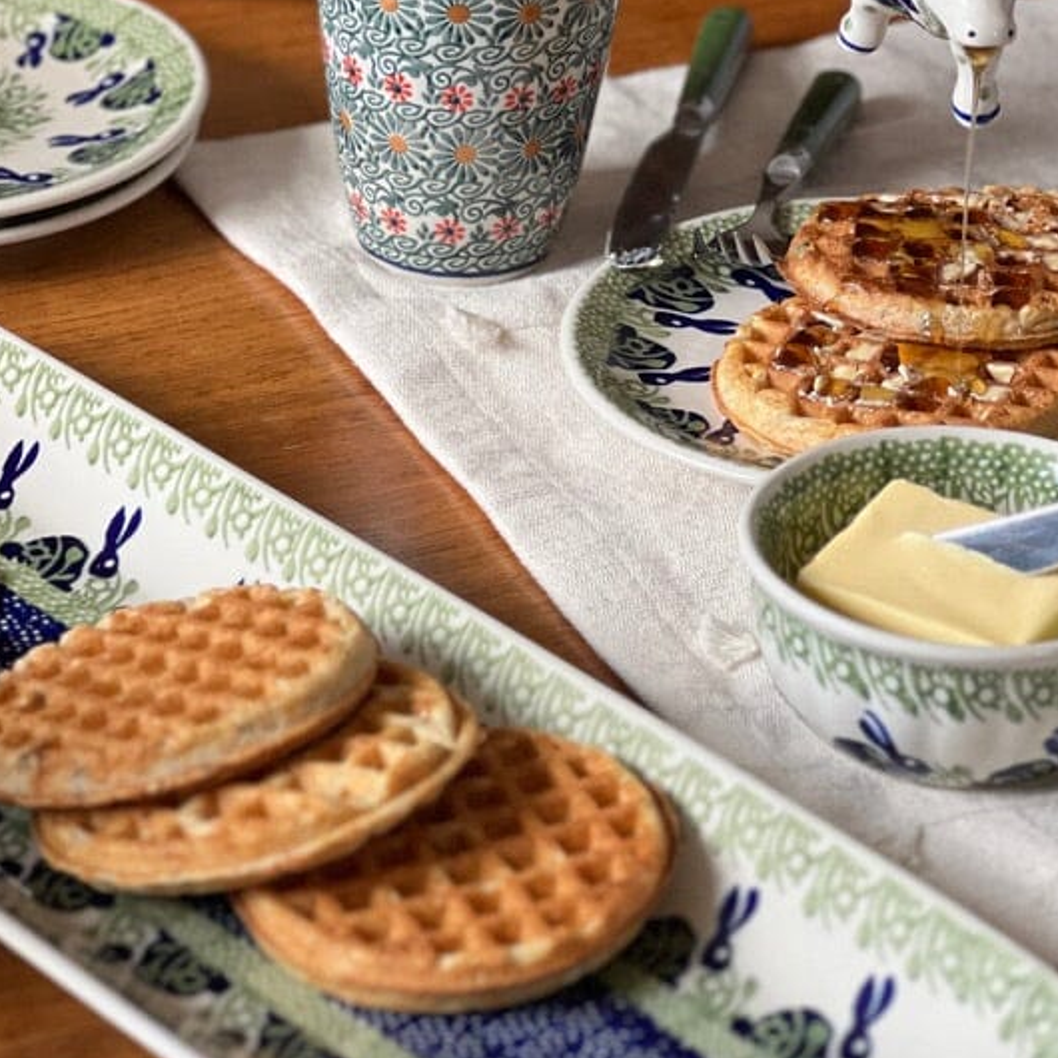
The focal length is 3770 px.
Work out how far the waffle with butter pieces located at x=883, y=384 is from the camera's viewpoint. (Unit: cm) 99.7 centimeters
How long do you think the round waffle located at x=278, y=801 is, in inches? 3.8 inches
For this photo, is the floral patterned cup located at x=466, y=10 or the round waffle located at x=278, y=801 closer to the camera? the round waffle
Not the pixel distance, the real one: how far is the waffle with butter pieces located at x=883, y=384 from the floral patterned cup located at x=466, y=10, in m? 0.161 meters
